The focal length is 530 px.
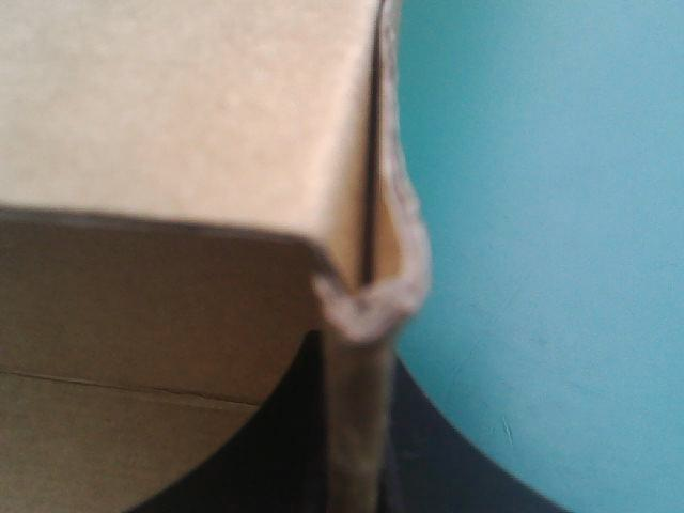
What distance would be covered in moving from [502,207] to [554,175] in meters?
0.03

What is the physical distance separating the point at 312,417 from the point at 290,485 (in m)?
0.02

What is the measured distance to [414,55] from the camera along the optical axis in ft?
1.02

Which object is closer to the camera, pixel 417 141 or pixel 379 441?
pixel 379 441

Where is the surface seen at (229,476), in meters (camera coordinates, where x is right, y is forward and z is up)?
(-0.014, 0.066, -0.030)

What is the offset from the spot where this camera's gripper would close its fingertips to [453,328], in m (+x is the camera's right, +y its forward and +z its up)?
(0.048, 0.107, -0.010)

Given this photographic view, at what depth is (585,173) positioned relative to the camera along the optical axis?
24.4cm

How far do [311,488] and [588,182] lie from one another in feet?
0.71

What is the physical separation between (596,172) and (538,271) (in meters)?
0.06

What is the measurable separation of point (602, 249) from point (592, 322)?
1.29 inches

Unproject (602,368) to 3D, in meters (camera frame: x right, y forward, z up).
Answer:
(0.100, 0.205, -0.052)

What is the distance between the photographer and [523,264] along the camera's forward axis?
23.4 cm

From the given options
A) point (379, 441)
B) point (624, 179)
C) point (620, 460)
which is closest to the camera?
point (379, 441)

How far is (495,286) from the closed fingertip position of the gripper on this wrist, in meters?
0.13

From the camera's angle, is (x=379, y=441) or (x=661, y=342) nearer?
(x=379, y=441)

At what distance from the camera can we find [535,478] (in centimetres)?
19.4

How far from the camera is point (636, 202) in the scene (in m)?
0.23

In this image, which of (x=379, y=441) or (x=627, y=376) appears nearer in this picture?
(x=379, y=441)

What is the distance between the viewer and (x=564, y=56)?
0.28 meters

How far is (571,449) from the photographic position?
7.68 inches

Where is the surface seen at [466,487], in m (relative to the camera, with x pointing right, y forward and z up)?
(0.015, 0.065, -0.031)

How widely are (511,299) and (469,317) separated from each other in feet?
0.06

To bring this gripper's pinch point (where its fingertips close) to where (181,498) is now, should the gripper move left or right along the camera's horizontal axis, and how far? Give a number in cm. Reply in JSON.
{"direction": "left", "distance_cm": 1.9}

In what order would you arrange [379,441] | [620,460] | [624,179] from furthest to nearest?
[624,179] → [620,460] → [379,441]

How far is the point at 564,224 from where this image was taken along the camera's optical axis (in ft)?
0.77

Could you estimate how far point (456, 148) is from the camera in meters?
0.27

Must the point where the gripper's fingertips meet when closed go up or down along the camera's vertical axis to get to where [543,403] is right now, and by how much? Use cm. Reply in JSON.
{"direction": "down", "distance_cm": 3.4}
